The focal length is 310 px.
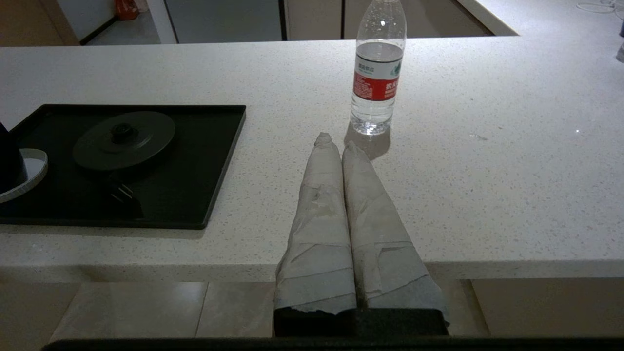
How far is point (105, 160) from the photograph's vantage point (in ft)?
1.355

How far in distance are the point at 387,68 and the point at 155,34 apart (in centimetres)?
291.3

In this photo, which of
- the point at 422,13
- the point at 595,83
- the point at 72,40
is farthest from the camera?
the point at 72,40

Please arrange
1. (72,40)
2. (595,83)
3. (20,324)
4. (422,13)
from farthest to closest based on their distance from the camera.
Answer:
(72,40) → (422,13) → (20,324) → (595,83)

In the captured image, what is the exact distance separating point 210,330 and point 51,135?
76.0 centimetres

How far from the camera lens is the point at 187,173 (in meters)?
0.408

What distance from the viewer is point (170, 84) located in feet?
1.932

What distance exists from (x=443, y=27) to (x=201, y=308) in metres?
1.346

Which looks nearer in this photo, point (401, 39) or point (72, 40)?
point (401, 39)

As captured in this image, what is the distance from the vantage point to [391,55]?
388mm

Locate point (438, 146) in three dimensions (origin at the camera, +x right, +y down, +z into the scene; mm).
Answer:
(175, -45, 443)

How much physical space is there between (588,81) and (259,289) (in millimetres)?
1034

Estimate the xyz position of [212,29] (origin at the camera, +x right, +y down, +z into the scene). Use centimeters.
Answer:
(-55.4, -78.9, 165.5)

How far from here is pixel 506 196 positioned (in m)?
0.374

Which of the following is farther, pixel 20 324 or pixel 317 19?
pixel 317 19

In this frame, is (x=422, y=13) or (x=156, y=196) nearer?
(x=156, y=196)

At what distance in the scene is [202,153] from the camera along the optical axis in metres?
0.436

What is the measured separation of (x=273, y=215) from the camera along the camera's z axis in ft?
1.186

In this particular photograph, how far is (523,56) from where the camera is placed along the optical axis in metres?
0.641

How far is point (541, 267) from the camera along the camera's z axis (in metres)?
0.322

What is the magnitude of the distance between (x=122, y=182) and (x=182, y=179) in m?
0.077

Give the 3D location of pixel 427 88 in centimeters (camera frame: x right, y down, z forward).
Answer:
(19.9, -15.9, 55.6)

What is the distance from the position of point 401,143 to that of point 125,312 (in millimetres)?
1076
